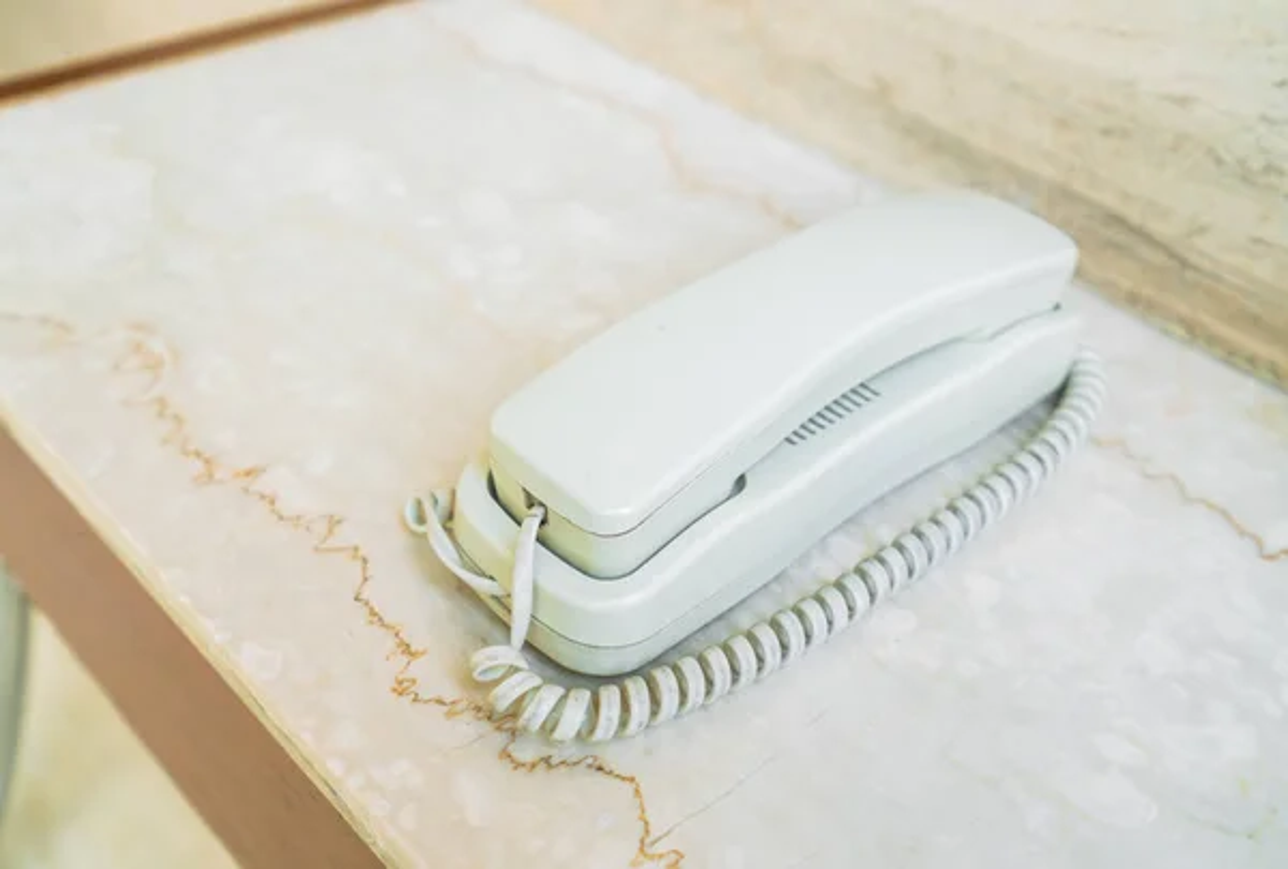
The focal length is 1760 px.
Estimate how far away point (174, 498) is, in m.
0.508
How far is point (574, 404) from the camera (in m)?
0.458
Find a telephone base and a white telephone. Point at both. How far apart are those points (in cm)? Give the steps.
Telephone base: pixel (771, 498), depth ≈ 47.6 cm
White telephone: pixel (756, 451), depth ≈ 46.9 cm
Offset in the image plane ≈ 1.4 cm
Depth offset = 47.6 − 46.9 = 0.7 cm
Total distance = √(offset in the image plane² + depth offset²) = √(1.4² + 0.7²) = 1.6 cm
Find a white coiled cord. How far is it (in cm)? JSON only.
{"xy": [767, 634], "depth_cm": 46.9}
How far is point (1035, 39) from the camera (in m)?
0.588
